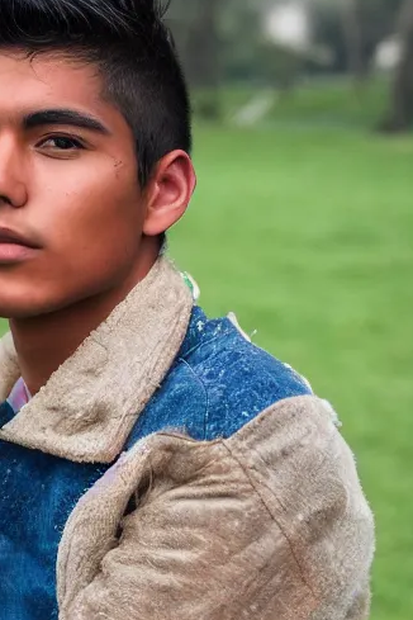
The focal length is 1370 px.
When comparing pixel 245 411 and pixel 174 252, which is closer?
pixel 245 411

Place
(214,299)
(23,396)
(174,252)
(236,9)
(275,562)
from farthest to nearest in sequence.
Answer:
(236,9)
(174,252)
(214,299)
(23,396)
(275,562)

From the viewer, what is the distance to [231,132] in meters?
12.0

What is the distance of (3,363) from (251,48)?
998 cm

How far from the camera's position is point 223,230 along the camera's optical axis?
28.2 feet

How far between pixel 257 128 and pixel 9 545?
10.9 metres

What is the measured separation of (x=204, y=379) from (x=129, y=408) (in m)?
0.06

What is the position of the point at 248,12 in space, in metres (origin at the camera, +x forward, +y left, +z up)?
(11.10, -0.34, 2.38)

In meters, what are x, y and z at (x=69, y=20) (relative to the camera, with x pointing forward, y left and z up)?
(1.15, 0.11, 0.24)

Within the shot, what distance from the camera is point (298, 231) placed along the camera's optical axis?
8587mm

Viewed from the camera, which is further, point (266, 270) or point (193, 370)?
point (266, 270)

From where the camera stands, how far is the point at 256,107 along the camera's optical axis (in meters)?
11.9

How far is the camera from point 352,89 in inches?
465

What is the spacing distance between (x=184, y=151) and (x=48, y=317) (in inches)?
7.7

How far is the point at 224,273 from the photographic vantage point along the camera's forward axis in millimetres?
7484

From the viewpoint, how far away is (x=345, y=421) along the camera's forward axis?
4910mm

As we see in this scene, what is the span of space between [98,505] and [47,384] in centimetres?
14

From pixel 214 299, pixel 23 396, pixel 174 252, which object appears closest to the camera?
pixel 23 396

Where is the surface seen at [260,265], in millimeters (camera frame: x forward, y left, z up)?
(7672, -300, 247)

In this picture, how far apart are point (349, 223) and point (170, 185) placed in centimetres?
765

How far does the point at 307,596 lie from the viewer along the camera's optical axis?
1.06m

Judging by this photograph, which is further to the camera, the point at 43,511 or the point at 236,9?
the point at 236,9

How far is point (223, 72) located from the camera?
11239 millimetres
